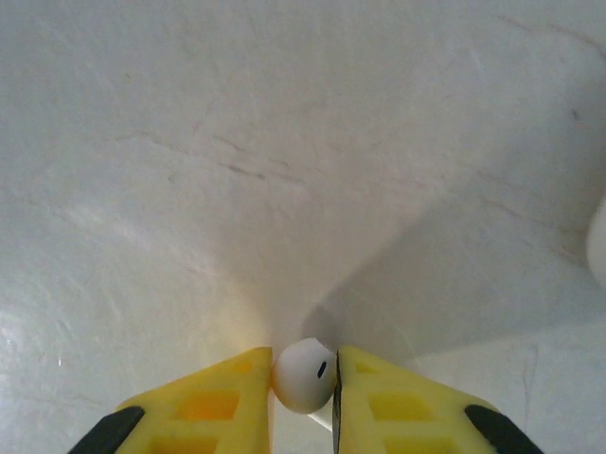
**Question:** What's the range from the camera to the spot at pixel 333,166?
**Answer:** 7.7 cm

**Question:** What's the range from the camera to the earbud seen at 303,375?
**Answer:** 8.1 cm

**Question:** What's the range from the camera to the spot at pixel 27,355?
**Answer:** 10.2 cm

